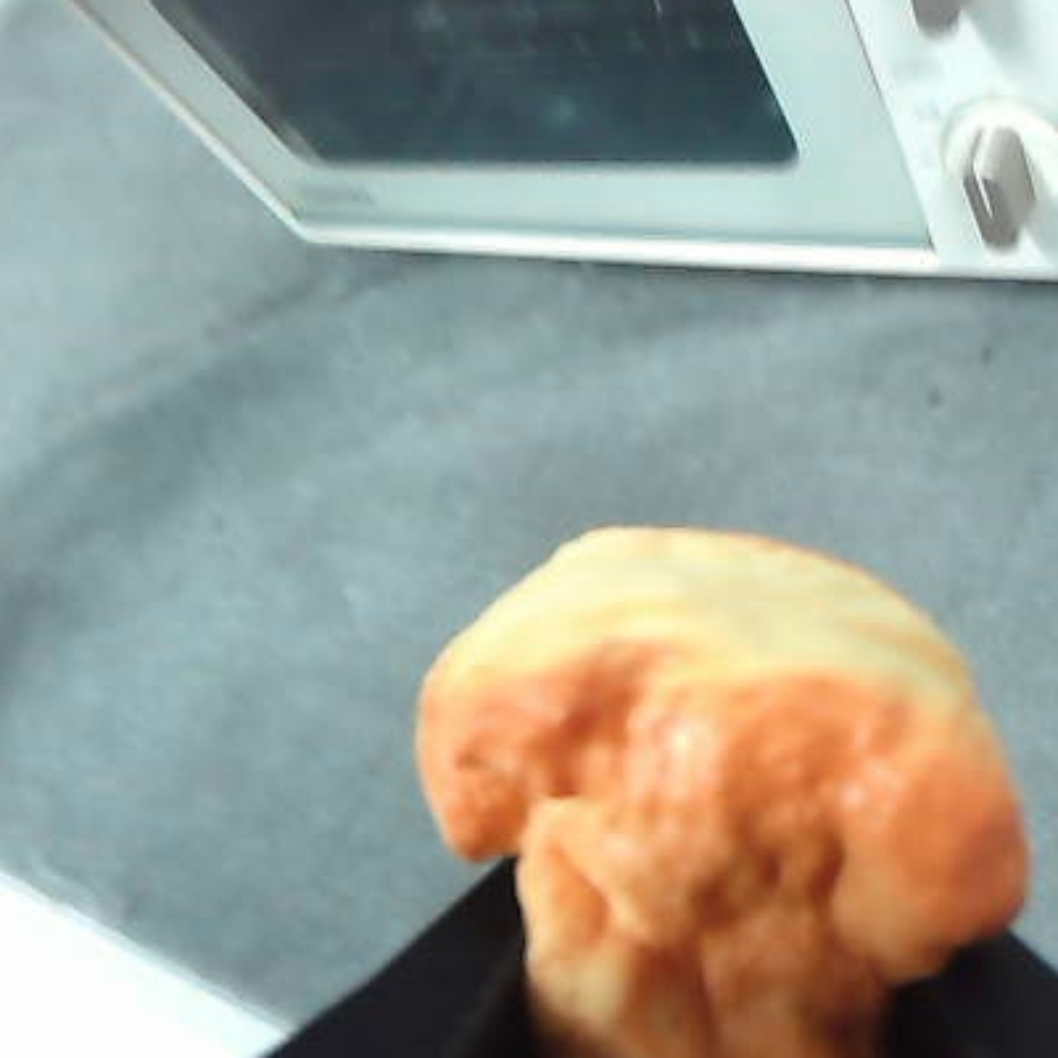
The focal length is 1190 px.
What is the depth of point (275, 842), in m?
0.41
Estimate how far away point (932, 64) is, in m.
0.30
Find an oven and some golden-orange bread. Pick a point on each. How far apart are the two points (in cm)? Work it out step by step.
Oven: at (637, 191), depth ≈ 41.5 cm
Golden-orange bread: at (713, 800), depth ≈ 8.0 cm
Gap across the image ≈ 14.6 cm
Depth gap = 41.5 - 8.0 = 33.5 cm
Distance = √(gap across the image² + depth gap²) = √(14.6² + 33.5²) = 36.5 cm
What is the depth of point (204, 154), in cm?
64.0
